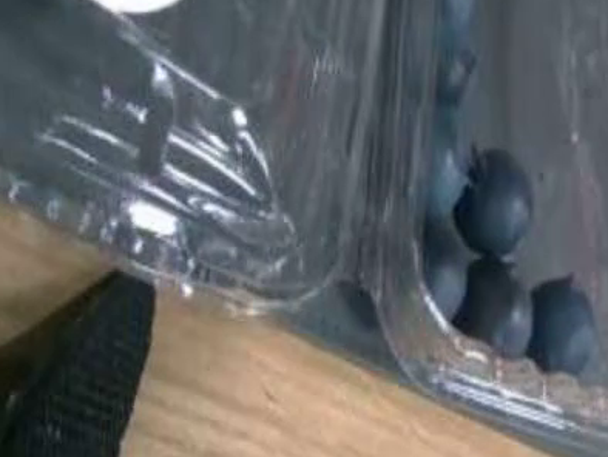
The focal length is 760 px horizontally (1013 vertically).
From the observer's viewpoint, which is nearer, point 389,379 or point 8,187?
point 8,187

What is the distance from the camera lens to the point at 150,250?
0.128 m

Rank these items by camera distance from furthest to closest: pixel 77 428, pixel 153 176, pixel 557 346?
1. pixel 557 346
2. pixel 153 176
3. pixel 77 428

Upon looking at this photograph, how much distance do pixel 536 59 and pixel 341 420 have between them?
0.116 metres

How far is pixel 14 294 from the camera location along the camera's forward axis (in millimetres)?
114

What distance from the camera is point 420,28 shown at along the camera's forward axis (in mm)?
156

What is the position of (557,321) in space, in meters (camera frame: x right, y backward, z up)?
(0.056, -0.161, -0.016)

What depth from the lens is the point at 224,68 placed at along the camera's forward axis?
0.462ft

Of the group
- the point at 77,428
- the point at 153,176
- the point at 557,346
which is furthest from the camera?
the point at 557,346

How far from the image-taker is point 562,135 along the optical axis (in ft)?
0.698

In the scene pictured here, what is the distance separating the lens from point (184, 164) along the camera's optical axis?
0.443ft

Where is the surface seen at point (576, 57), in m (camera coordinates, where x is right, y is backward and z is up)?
(0.082, -0.218, 0.039)

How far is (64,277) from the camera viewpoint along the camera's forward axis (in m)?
0.119

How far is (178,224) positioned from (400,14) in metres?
0.059

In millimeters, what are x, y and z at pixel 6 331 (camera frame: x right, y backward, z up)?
(-41, -112, -11)

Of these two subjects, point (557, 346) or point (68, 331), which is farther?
point (557, 346)

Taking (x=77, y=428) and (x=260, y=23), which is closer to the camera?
(x=77, y=428)

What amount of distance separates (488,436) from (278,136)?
0.081 m

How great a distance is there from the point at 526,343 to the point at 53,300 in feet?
0.314

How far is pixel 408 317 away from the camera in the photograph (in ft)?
0.447

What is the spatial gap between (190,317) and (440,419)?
67mm

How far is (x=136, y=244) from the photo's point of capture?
12.7 cm

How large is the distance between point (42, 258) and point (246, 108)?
4.3 cm
